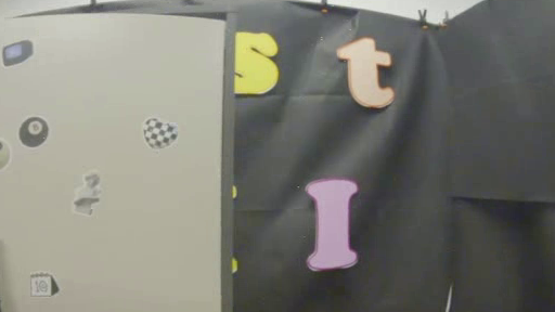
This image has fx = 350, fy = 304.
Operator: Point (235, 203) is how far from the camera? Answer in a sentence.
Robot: From the viewpoint of this photo, point (235, 203) is 1.025 m away.
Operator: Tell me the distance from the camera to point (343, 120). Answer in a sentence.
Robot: Relative to the camera, point (343, 120) sits at a depth of 1.107 m.
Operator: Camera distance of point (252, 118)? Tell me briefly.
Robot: The depth of point (252, 118) is 1.068 m.
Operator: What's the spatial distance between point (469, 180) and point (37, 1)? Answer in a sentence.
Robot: The actual distance between point (469, 180) and point (37, 1) is close to 1.790 m.
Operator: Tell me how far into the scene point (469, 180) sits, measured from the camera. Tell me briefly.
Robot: The range from the camera to point (469, 180) is 1.007 m.
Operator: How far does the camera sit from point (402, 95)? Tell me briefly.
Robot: The distance from the camera to point (402, 95) is 1.129 m.
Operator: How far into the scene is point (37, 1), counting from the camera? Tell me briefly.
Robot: In camera coordinates, point (37, 1) has a depth of 1.046 m.
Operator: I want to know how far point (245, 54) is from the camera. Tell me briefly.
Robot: The camera sees point (245, 54) at a depth of 1.101 m.
